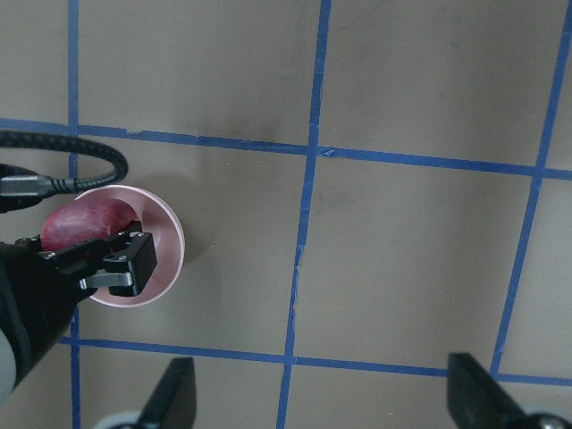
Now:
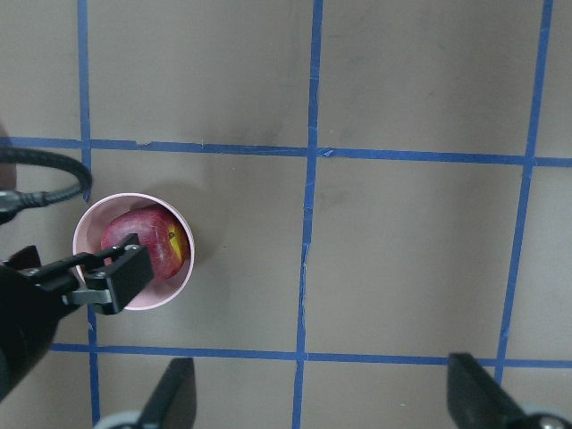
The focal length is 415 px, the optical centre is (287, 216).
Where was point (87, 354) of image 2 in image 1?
[68, 346]
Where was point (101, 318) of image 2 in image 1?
[84, 311]
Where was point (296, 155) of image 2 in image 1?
[295, 153]
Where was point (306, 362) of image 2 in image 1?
[293, 366]
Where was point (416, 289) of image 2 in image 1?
[412, 298]
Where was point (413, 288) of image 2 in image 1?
[409, 297]
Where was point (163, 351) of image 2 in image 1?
[148, 347]
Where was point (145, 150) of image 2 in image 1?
[136, 139]
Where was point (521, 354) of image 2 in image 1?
[515, 369]
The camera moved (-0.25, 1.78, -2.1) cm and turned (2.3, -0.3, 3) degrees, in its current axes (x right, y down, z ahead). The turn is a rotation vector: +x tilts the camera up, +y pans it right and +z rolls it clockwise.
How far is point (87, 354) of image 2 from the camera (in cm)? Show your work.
Match in image 1: (68, 346)
Lens distortion: small
Without the rotation = (68, 346) rotated by (-2.3, 0.3, -3) degrees = (75, 376)
Shift in y = 376 - 354 = 22 px
Pixels from centre = 376 - 216 = 160 px
Depth = (focal length * move down - pixels from centre * move ahead) / shift = (415 * 1.78 - 160 * (-2.1)) / 22 = (738.7 - (-336)) / 22 = 1074.7 / 22 = 48.9 cm
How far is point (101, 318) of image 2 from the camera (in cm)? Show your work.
Match in image 1: (84, 311)
Lens distortion: small
Without the rotation = (84, 311) rotated by (-2.3, 0.3, -3) degrees = (90, 339)
Shift in y = 339 - 318 = 21 px
Pixels from centre = 339 - 216 = 123 px
Depth = (focal length * move down - pixels from centre * move ahead) / shift = (415 * 1.78 - 123 * (-2.1)) / 21 = (738.7 - (-258.3)) / 21 = 997 / 21 = 47.5 cm
